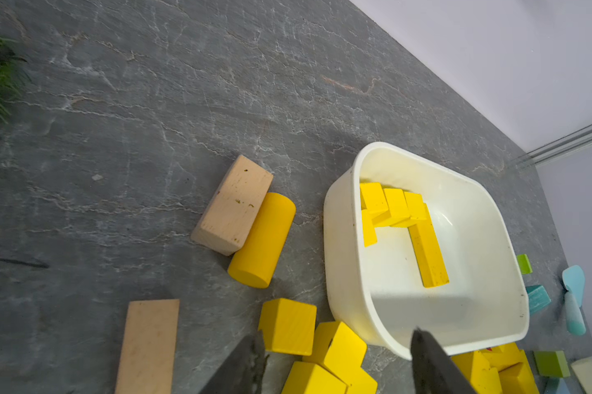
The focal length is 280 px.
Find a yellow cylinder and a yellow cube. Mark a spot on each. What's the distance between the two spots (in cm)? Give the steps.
Yellow cylinder: pixel (252, 266), depth ~ 18.3 cm
Yellow cube: pixel (340, 347), depth ~ 19.6 cm
Gap in the image plane ~ 8.2 cm
Depth gap = 19.6 - 18.3 = 1.3 cm
Straight-line distance = sqrt(gap in the image plane**2 + depth gap**2) = sqrt(8.2**2 + 1.3**2) = 8.3 cm
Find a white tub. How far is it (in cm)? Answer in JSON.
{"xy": [472, 313], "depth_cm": 34.2}
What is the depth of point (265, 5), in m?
0.324
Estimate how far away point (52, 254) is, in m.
0.149
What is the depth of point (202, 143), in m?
0.221
